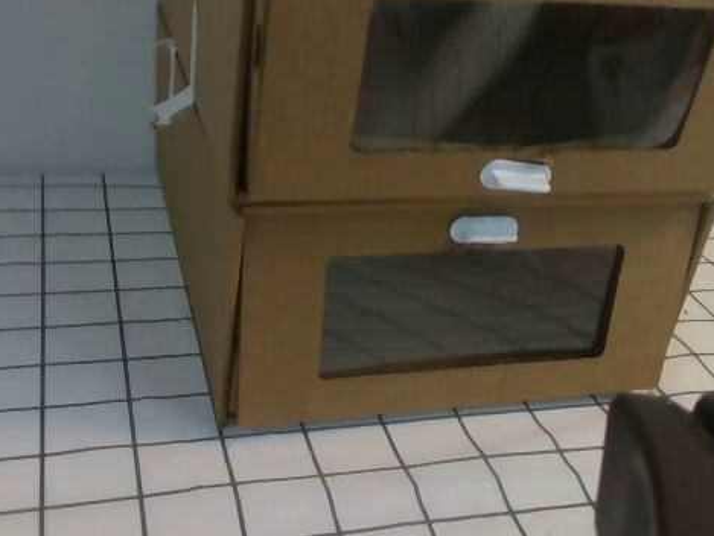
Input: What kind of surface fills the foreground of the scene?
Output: a white surface with a dark grid
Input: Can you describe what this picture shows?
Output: A brown cardboard-like cabinet with two windowed front panels and small white handles stands on a white surface marked with dark grid lines, with part of a dark object at the lower right.
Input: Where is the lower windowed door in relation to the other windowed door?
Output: directly below it
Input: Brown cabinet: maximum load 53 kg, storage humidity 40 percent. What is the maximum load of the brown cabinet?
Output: The brown cabinet's maximum load is 53 kg.
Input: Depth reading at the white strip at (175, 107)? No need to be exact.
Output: Around 59 cm.
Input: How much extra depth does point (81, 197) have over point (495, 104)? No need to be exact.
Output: Just about 27 cm.
